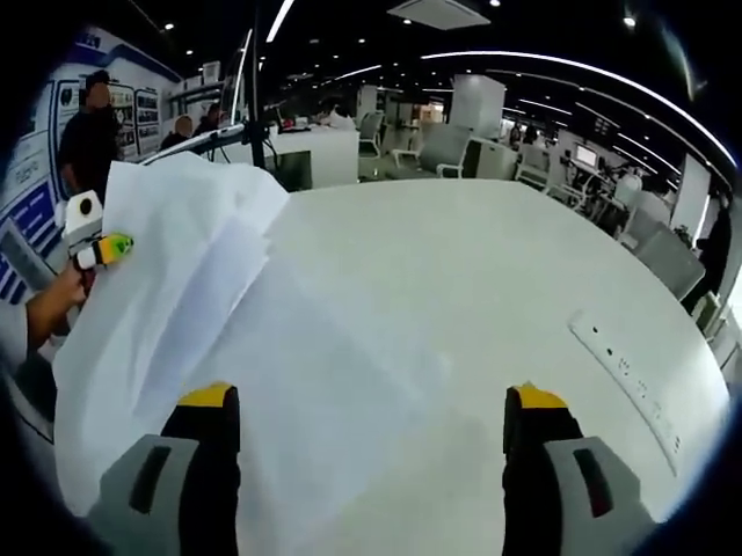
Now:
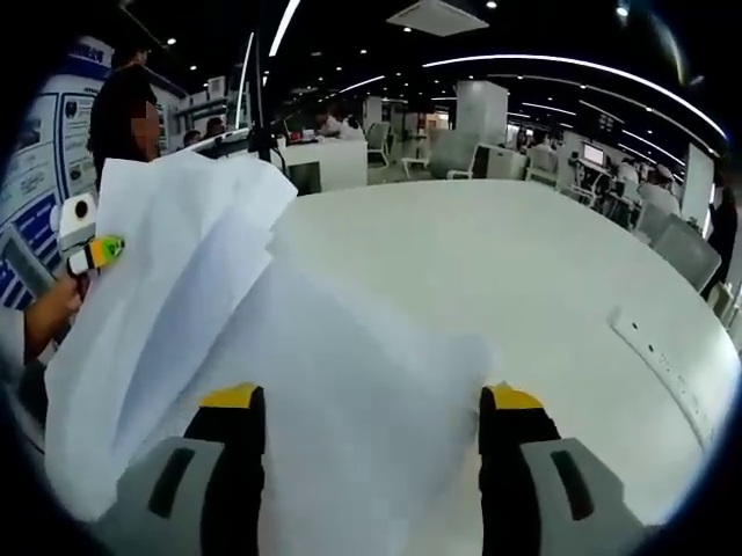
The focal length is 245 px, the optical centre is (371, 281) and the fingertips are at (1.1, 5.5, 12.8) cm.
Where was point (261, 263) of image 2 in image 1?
[257, 266]
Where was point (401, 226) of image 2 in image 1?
[384, 228]
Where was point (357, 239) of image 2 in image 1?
[344, 240]
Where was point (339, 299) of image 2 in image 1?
[325, 298]
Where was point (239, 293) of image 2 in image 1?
[237, 295]
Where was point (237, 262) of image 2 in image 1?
[236, 265]
